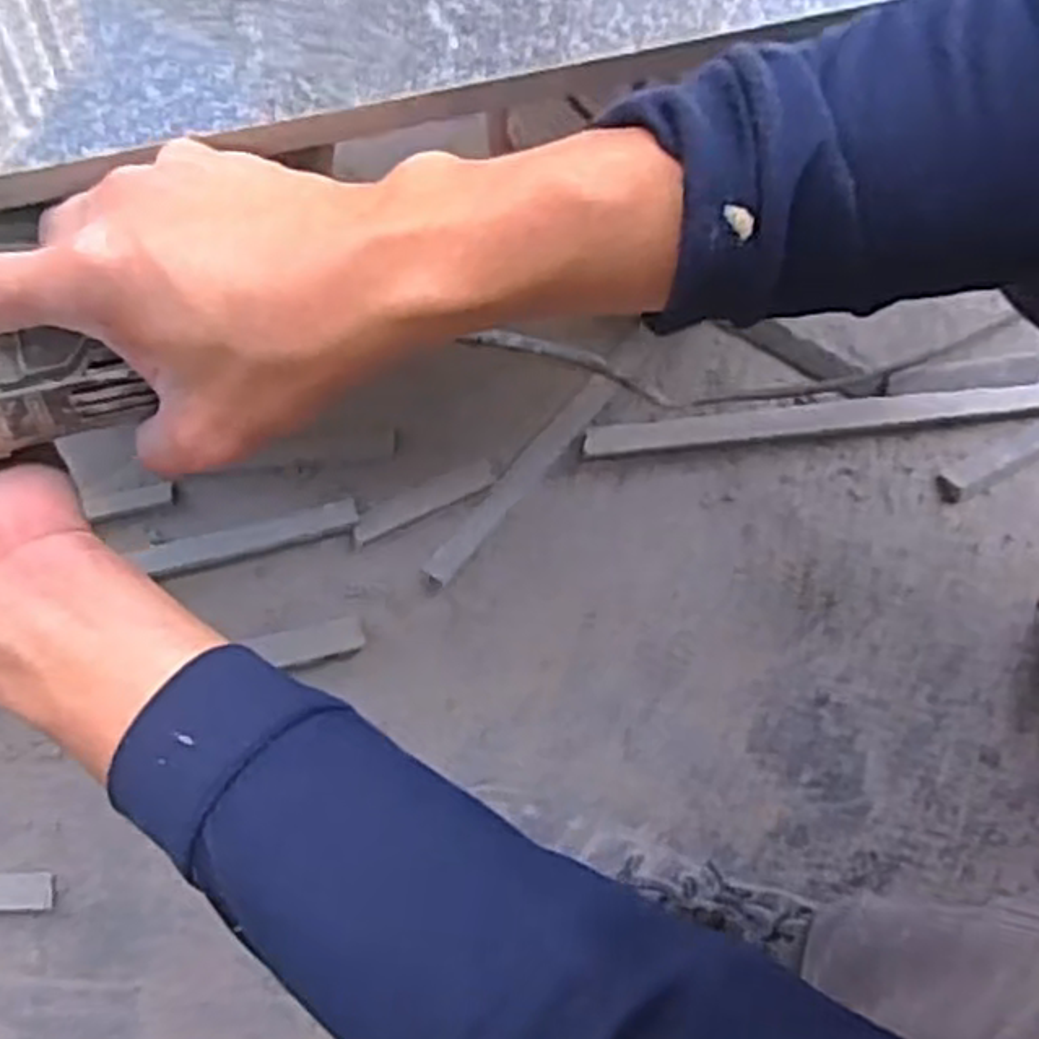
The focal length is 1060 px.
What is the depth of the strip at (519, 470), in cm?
67.8
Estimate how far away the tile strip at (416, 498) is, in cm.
67.4
